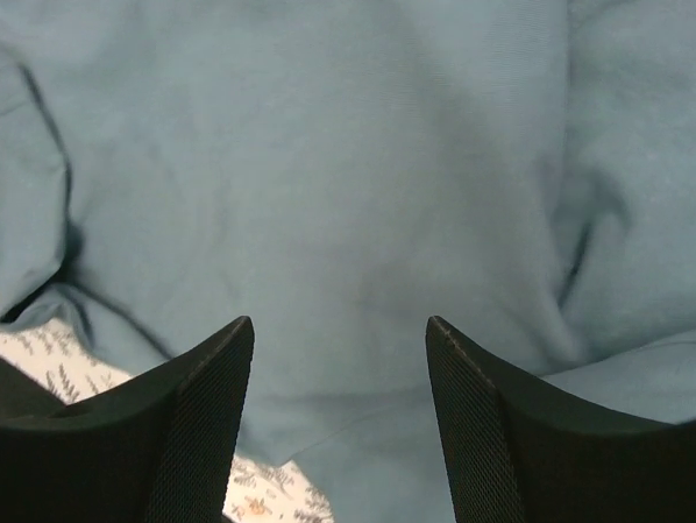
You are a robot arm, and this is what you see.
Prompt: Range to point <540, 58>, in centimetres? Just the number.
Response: 17

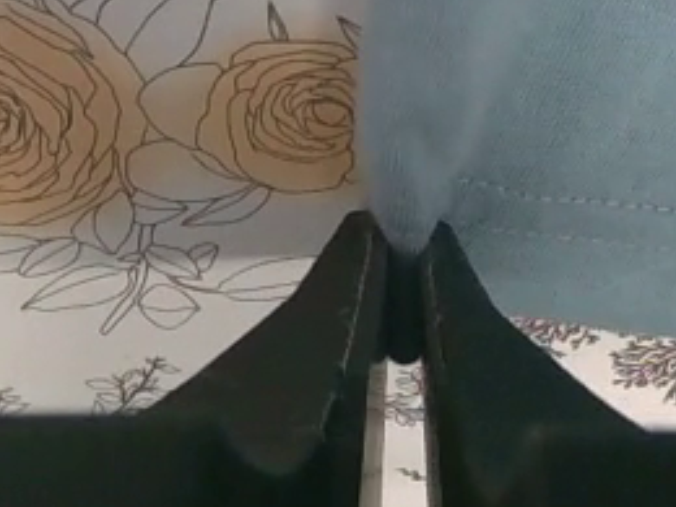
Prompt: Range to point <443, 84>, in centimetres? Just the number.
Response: 13

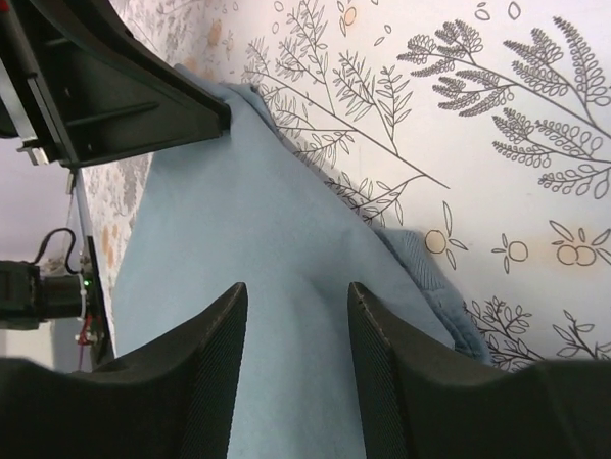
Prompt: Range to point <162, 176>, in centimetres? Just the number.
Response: 28

